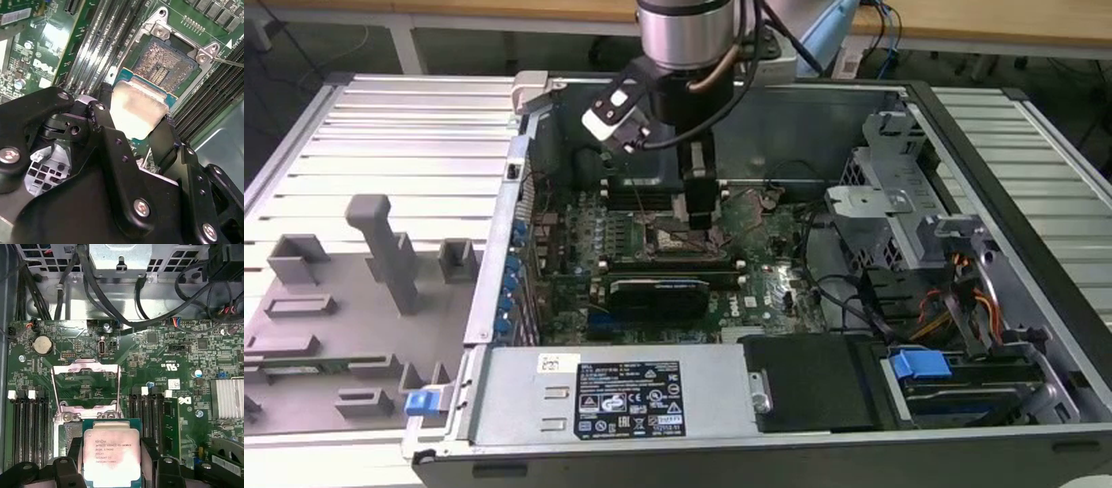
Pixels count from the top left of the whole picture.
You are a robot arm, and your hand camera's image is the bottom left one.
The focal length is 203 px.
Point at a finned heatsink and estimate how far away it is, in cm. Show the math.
Position in the image: (235, 399)
Edges: (233, 379), (235, 418)
Size in pixels = √((235 − 233)² + (418 − 379)²) = 39 px
Actual size ≈ 4.1 cm
Distance from the camera = focal length × actual size ÷ size in pixels = 203 × 4.1 ÷ 39 = 21.3 cm
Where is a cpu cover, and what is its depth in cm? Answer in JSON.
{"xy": [96, 367], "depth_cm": 22.3}
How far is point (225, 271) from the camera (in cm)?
17.4
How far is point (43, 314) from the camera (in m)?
0.241
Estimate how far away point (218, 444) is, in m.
0.185
